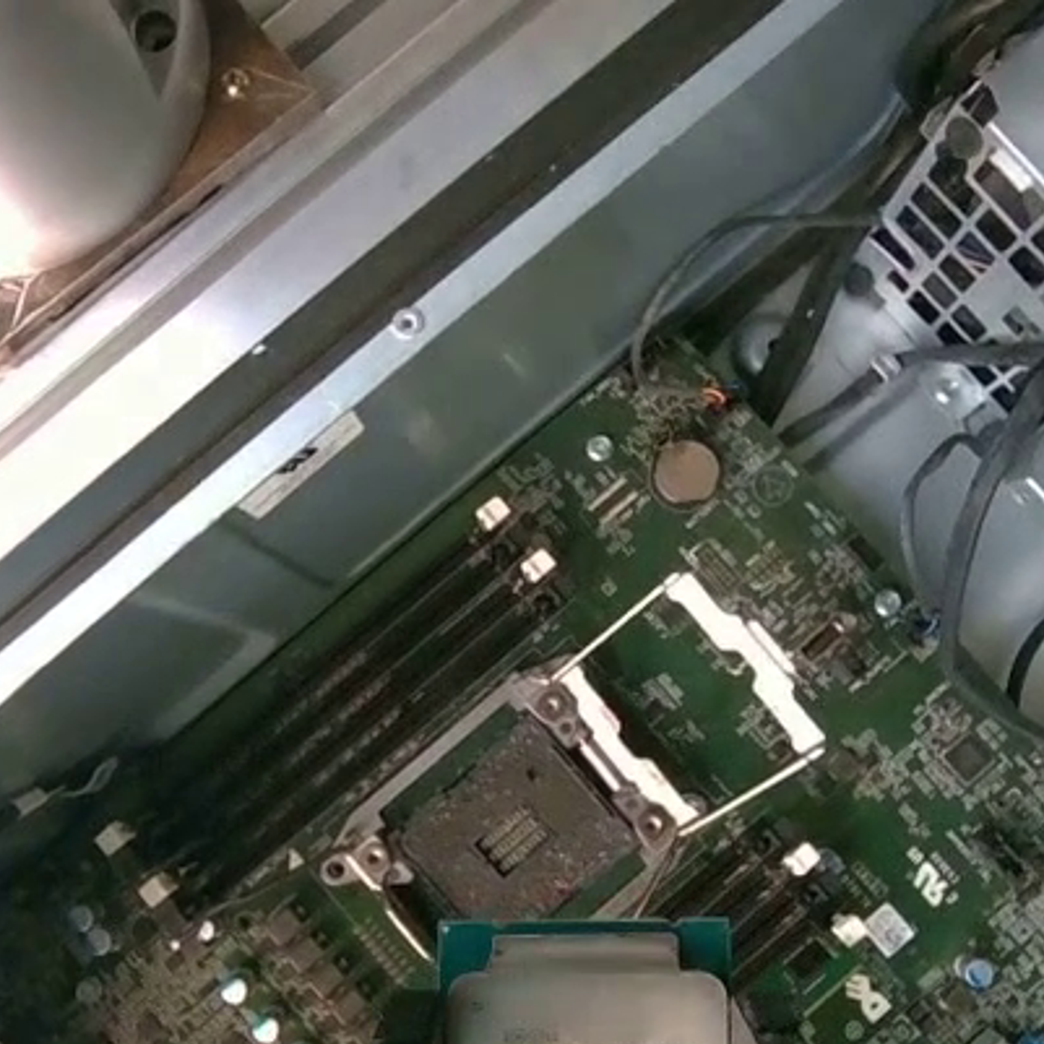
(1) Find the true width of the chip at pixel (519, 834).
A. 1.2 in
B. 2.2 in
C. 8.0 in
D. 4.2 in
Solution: B
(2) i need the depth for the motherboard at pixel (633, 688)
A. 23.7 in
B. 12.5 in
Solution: B
